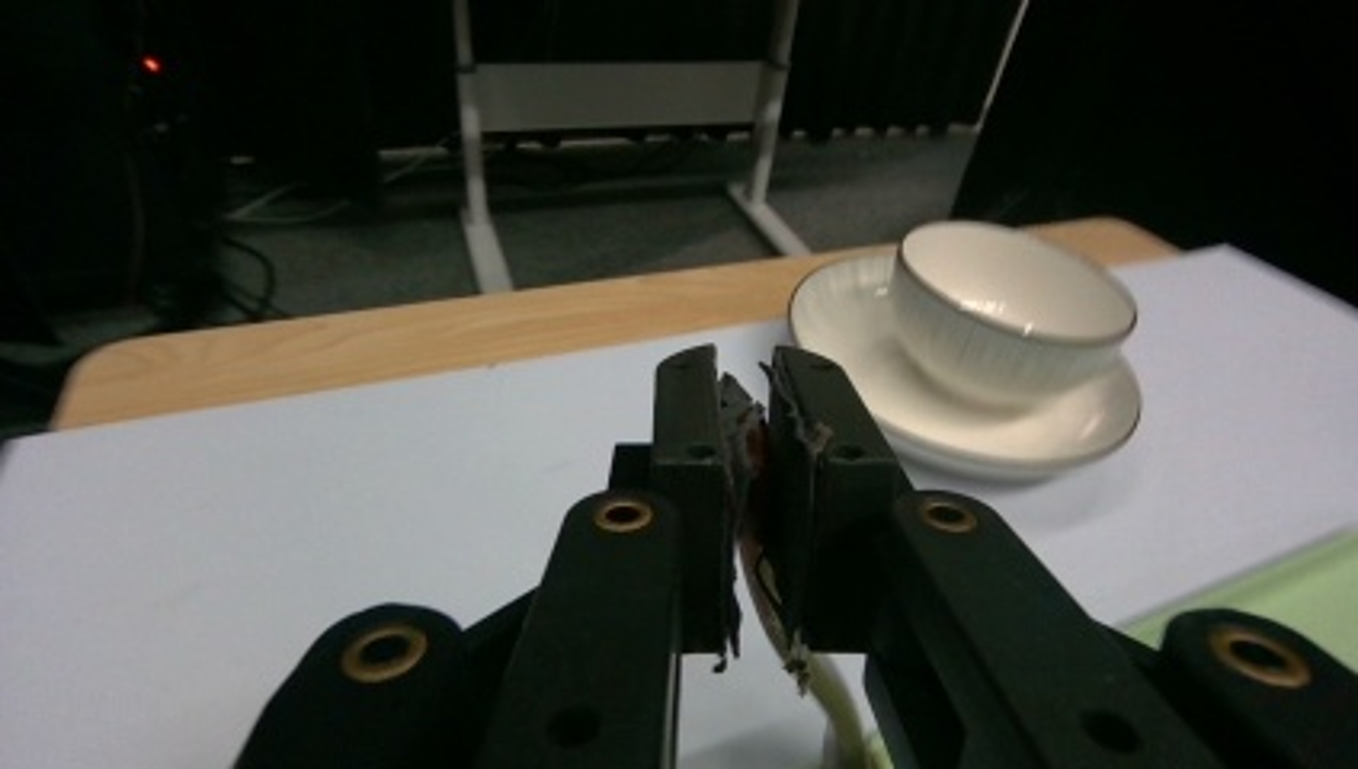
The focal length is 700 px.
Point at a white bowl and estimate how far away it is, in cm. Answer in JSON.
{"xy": [1007, 296], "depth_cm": 38.2}
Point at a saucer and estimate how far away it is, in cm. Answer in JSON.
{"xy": [1058, 440], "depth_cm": 33.6}
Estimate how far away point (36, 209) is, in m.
1.069
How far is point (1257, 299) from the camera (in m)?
0.511
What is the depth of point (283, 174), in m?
1.782
